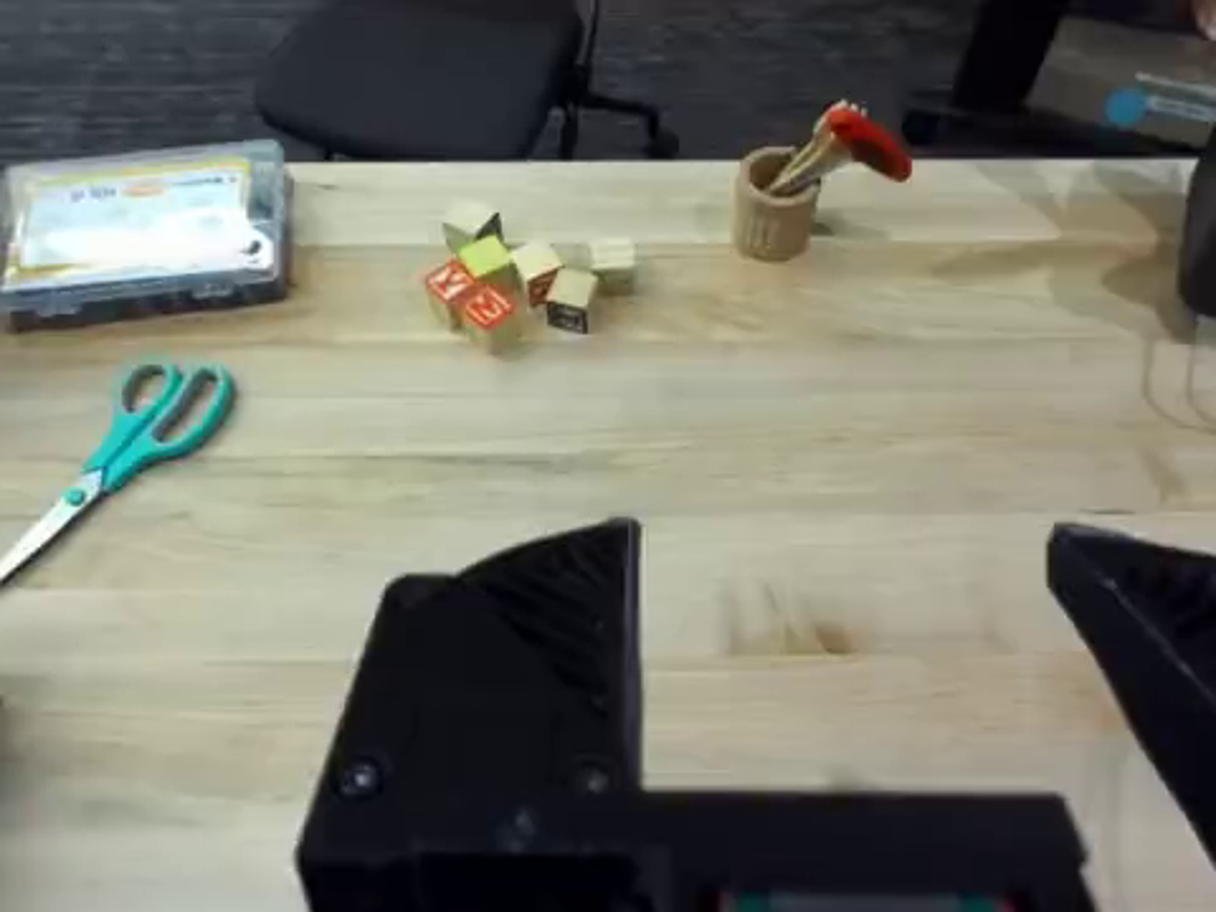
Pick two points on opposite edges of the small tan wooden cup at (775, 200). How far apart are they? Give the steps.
Real size ~ 7.8 cm
Edges: (775, 148), (775, 259)
Apparent size = 259 - 148 = 111 px
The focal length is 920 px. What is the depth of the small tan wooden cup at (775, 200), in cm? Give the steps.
Depth = focal length * real size / apparent size = 920 * 7.8 / 111 = 64.6 cm
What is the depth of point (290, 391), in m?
0.631
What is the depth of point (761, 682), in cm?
53.2
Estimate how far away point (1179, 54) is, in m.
1.645
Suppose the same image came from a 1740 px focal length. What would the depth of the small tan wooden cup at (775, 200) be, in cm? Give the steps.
Depth = focal length * real size / apparent size = 1740 * 7.8 / 111 = 122.3 cm
